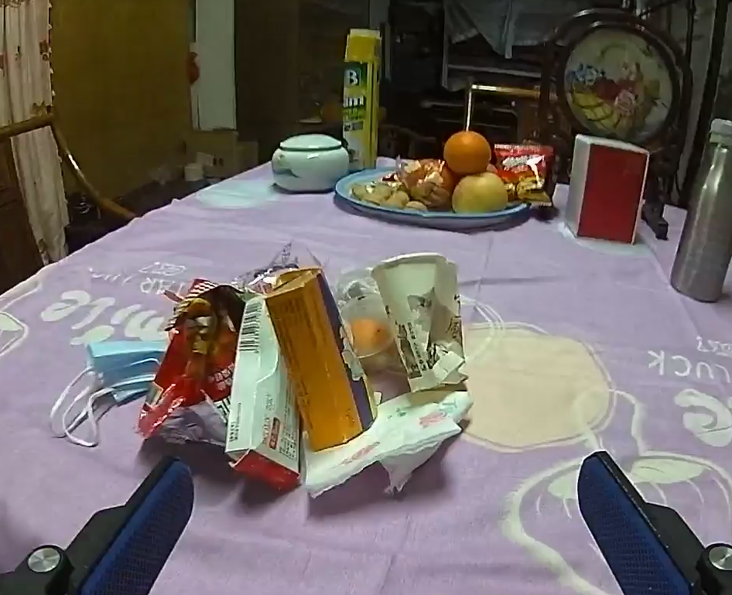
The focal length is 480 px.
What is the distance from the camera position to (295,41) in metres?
2.271

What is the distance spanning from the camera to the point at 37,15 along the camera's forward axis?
1.342 m

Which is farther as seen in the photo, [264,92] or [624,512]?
[264,92]

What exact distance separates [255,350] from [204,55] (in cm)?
275.9

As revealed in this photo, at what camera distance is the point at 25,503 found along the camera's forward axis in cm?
20.7

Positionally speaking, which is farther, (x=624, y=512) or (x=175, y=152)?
(x=175, y=152)

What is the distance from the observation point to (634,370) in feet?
1.218

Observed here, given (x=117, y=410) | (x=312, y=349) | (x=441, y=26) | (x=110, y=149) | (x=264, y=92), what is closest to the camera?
(x=312, y=349)

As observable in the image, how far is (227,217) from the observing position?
2.362ft

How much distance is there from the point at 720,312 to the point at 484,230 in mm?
348

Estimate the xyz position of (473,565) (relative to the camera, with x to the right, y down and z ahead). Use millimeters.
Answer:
(52, 131, 204)

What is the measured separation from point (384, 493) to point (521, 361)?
18.5cm

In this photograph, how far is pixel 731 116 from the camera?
1.435 metres

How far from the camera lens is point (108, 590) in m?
0.065

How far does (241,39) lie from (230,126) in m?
0.514

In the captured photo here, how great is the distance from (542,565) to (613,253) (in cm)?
53.4

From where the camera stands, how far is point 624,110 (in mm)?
634

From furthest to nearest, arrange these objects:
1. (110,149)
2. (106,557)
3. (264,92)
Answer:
(264,92)
(110,149)
(106,557)

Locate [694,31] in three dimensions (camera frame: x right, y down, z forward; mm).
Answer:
(1702, -1454, 1783)

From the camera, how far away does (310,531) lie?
0.224 m

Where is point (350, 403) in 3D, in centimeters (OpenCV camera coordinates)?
(-0.8, 5.6, 24.8)

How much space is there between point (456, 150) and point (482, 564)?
0.580 metres

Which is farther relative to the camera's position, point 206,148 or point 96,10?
point 206,148
